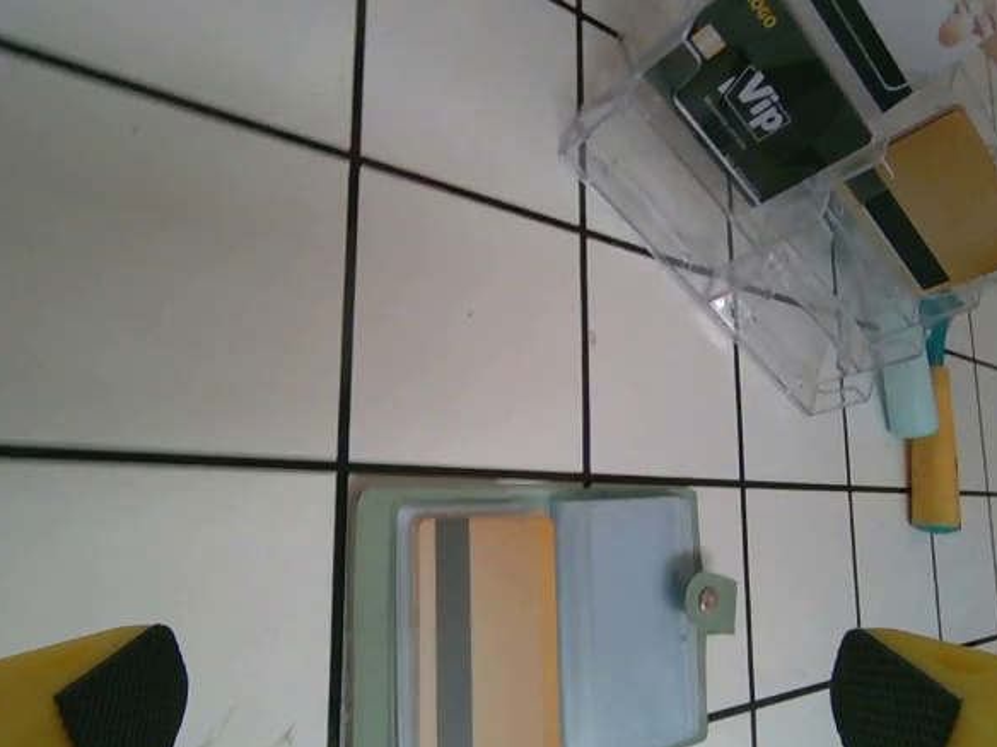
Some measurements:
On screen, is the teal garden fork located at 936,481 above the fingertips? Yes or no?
Yes.

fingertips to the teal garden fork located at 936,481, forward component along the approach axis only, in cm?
27.1 cm.

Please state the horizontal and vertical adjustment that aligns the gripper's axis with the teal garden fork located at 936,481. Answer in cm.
25.7 cm right, 14.1 cm down.

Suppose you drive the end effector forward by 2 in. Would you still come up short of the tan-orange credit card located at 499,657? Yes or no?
Yes.

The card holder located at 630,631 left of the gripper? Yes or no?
No.

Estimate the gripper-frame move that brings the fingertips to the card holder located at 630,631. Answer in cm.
4.7 cm right, 11.1 cm down, 11.9 cm forward.

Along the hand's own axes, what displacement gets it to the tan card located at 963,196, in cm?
20.1 cm right, 2.7 cm up, 23.8 cm forward.

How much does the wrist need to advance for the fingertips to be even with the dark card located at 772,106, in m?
0.226 m.

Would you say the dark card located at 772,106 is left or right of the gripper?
Right.

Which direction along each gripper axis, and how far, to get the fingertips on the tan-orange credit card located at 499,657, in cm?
0.2 cm left, 9.5 cm down, 9.1 cm forward.

